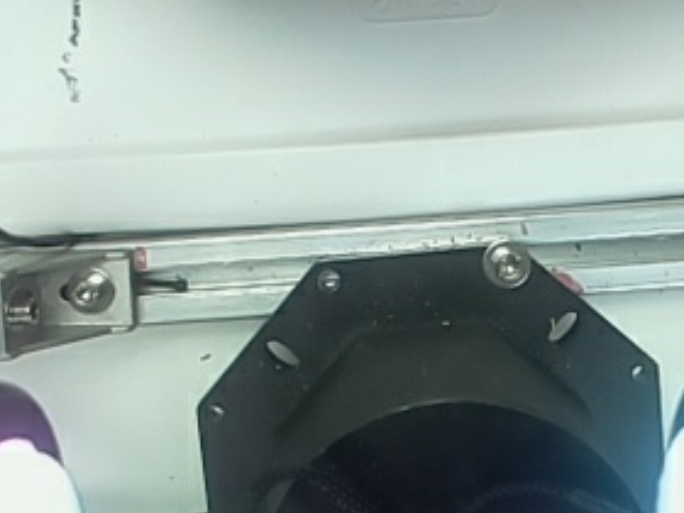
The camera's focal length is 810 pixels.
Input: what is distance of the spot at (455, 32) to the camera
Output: Roughly 27.7 centimetres.
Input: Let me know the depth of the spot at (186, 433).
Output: Roughly 29.4 centimetres.
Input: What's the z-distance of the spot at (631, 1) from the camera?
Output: Roughly 27.2 centimetres.
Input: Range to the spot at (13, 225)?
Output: Roughly 29.5 centimetres.
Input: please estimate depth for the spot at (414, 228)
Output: Roughly 28.2 centimetres.
